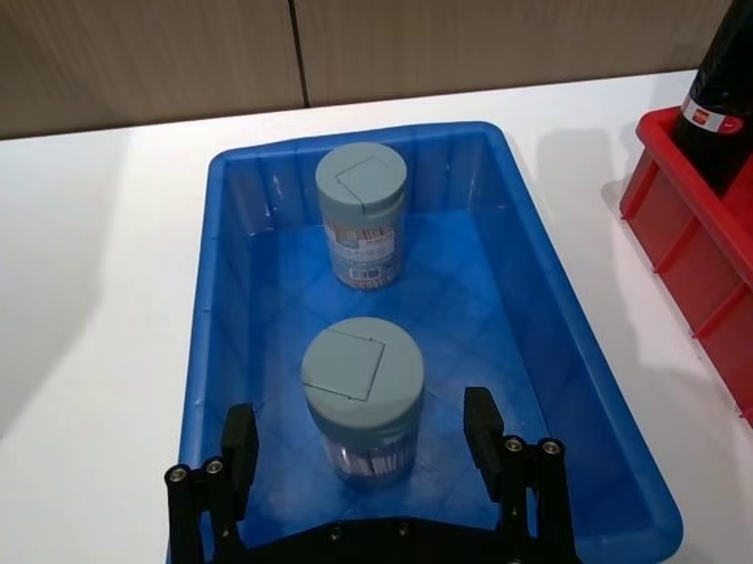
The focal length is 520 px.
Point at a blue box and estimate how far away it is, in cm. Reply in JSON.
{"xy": [482, 296], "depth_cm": 30.4}
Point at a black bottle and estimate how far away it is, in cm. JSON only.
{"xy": [714, 126], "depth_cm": 26.2}
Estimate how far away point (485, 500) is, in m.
0.23
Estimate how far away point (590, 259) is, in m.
0.32
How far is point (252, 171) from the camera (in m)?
0.30
